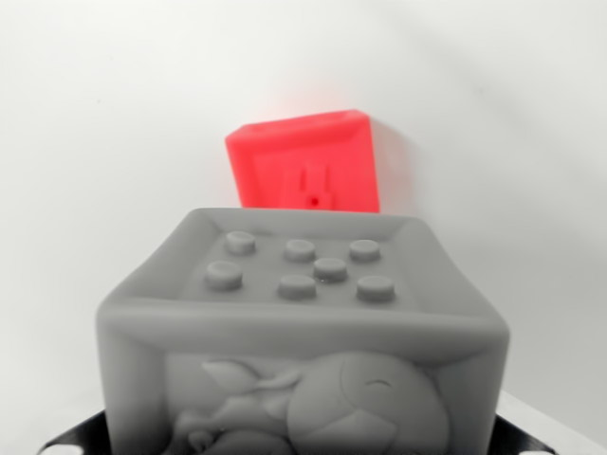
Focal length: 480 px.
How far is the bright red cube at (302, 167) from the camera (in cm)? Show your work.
Physical size ≈ 5.5 cm
Edges: (233, 175), (375, 159)
Apparent size = sqrt((375 - 233)^2 + (175 - 159)^2) = 143 px
Depth = focal length * physical size / apparent size = 480 * 5.5 / 143 = 18.5 cm
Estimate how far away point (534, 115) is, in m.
0.228
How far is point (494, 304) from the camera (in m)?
0.254
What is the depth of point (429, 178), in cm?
23.6
